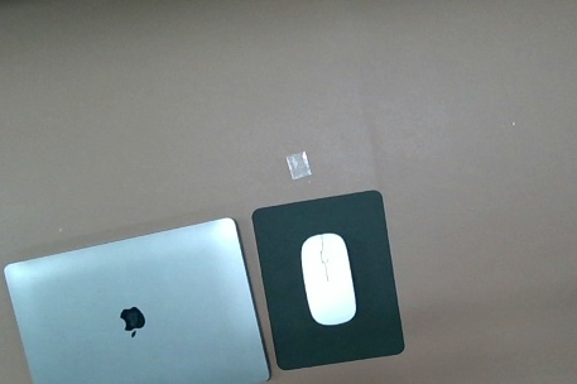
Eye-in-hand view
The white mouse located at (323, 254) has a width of 6.0 cm.
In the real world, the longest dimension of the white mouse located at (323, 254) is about 11.3 cm.
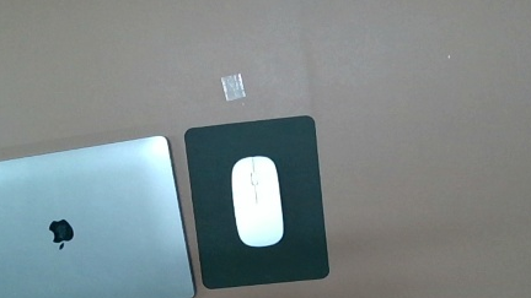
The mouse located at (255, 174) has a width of 5.9 cm.
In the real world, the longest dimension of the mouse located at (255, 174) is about 11.3 cm.
